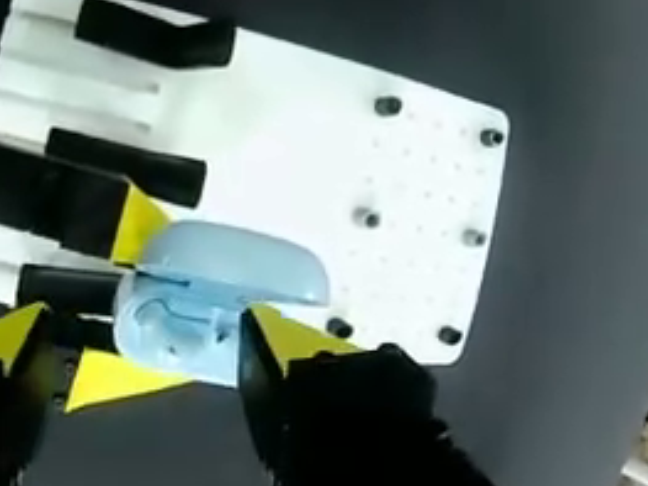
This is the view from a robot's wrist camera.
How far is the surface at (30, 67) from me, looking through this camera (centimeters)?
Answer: 19.9 centimetres
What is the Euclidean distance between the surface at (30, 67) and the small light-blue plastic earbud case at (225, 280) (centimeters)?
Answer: 16.0 centimetres
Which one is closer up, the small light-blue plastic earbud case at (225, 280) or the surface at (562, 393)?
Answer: The small light-blue plastic earbud case at (225, 280)
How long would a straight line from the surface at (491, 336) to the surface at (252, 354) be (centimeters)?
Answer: 28.4 centimetres
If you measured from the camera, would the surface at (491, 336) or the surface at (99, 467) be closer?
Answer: The surface at (99, 467)
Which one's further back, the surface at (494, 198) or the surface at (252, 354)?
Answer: The surface at (494, 198)
